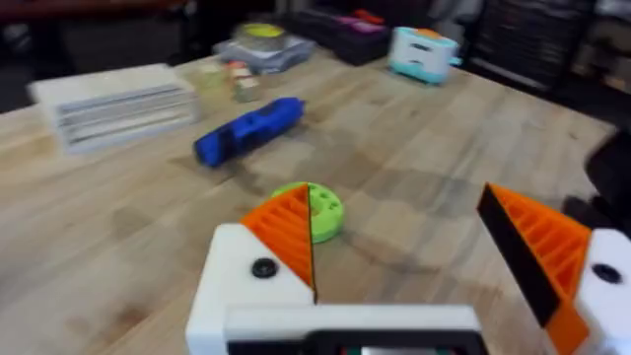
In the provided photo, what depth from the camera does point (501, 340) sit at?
0.35 m

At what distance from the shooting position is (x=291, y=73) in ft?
2.47

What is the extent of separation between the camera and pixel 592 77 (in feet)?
5.31

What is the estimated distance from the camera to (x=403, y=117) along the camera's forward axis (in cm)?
67.4

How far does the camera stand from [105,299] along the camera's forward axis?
12.63 inches

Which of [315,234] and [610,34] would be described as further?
[610,34]

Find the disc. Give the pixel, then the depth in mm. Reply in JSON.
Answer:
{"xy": [323, 209], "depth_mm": 424}

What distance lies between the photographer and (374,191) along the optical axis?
49.4 centimetres

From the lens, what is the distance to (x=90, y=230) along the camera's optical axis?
375 mm

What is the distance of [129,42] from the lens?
2.81 meters

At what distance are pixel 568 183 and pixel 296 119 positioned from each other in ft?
1.49

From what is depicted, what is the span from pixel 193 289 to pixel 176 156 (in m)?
0.21

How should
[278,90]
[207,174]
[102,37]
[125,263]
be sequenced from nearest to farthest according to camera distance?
[125,263]
[207,174]
[278,90]
[102,37]

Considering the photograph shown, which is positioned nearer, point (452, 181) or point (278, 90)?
point (452, 181)

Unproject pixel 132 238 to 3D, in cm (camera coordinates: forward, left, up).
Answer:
(37.5, 18.8, -6.0)

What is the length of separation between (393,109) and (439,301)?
412 millimetres

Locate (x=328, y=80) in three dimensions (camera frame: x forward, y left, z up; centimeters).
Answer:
(75.4, -3.4, 21.1)

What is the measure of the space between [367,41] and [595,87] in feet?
4.64
